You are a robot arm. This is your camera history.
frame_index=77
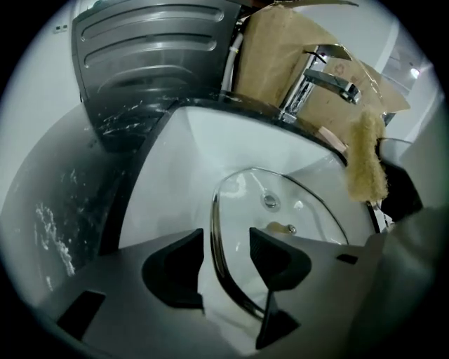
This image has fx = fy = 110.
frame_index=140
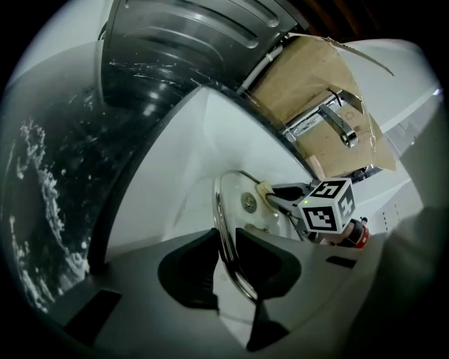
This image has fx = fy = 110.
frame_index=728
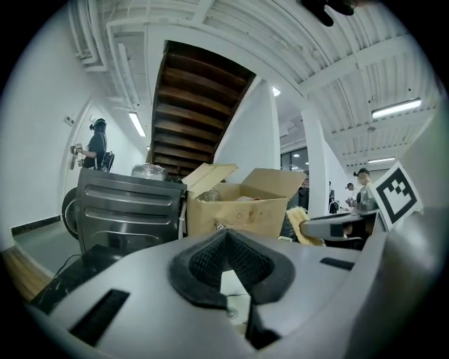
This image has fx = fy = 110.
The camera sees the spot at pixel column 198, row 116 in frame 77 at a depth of 16.3 cm.
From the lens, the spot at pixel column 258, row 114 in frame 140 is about 16.5 cm away.
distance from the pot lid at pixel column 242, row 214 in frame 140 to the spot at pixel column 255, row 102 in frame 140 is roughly 25.7 cm
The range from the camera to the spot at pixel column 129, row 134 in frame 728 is 227.5 cm.
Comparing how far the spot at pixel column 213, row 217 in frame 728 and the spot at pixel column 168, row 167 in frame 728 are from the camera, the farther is the spot at pixel column 168, row 167 in frame 728.
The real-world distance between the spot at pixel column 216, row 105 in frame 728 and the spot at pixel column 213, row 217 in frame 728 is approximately 173.0 cm.
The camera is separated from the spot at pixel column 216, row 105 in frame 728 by 151.1 cm.
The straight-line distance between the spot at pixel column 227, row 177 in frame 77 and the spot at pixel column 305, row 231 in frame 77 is 24.7 cm.
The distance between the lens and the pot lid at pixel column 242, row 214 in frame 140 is 24.9 cm.
